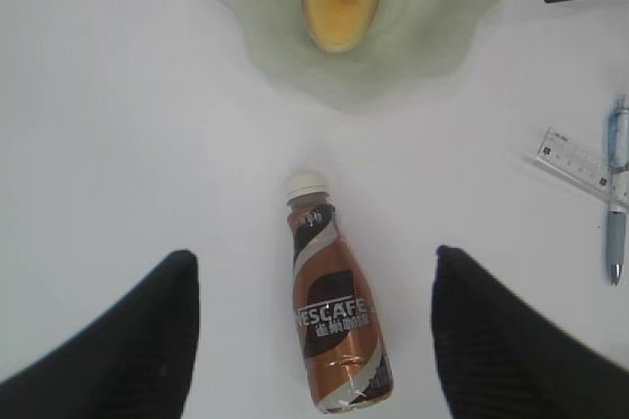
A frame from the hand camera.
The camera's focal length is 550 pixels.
> Estimate the coffee bottle at <333, 314>'s real width, not how big it looks in the image. I need it in inches.
2.2 inches
> Distance of the desk at <82, 117> from the lens? I need it in inches.
17.9 inches
> Can you estimate how long the coffee bottle at <333, 314> is? I need it in inches.
6.4 inches
> depth from camera for the coffee bottle at <333, 314>
I need it in inches.
14.6 inches
